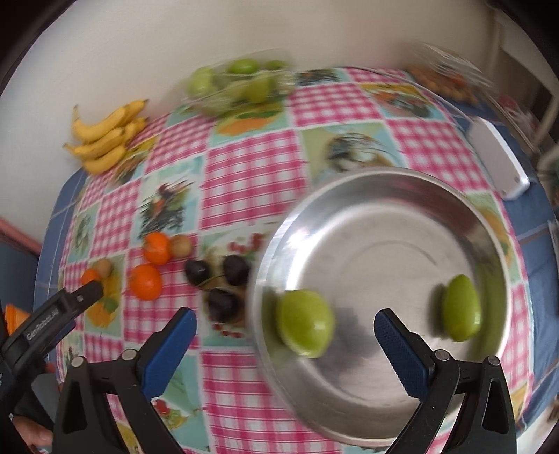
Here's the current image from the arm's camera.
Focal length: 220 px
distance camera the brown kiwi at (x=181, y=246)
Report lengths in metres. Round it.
~0.20 m.
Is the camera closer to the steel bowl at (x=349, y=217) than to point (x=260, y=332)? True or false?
False.
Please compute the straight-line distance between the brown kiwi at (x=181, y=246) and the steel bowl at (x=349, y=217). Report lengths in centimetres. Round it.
~17 cm.
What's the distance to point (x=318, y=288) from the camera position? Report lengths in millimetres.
~179 mm.
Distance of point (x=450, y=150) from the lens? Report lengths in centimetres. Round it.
~20 cm.
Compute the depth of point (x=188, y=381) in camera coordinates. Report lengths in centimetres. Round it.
~17 cm.
